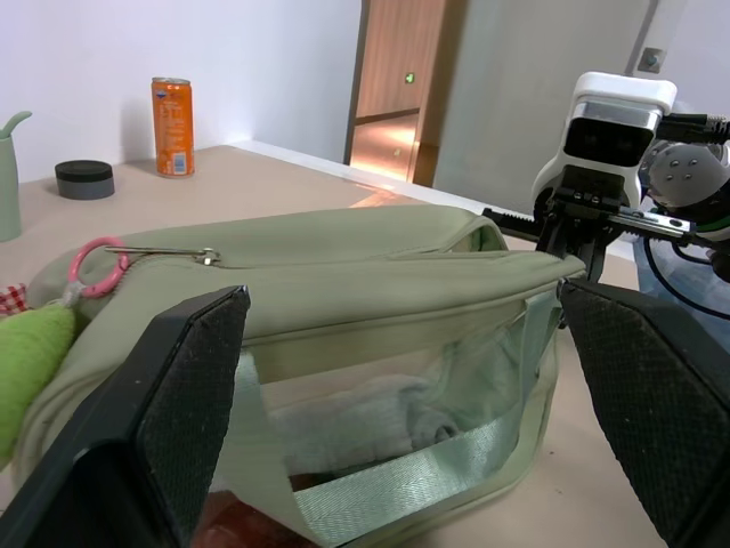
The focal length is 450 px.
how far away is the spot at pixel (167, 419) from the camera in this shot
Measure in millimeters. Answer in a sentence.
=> The spot at pixel (167, 419) lies at roughly 63 mm from the camera.
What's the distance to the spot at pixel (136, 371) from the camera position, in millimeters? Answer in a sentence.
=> The distance between the lens and the spot at pixel (136, 371) is 64 mm.
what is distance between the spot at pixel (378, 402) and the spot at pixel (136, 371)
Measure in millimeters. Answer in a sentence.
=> The distance of the spot at pixel (378, 402) from the spot at pixel (136, 371) is about 200 mm.
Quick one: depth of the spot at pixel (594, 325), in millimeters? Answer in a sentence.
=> The spot at pixel (594, 325) lies at roughly 88 mm from the camera.
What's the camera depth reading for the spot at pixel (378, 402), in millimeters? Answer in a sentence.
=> The distance between the lens and the spot at pixel (378, 402) is 252 mm.
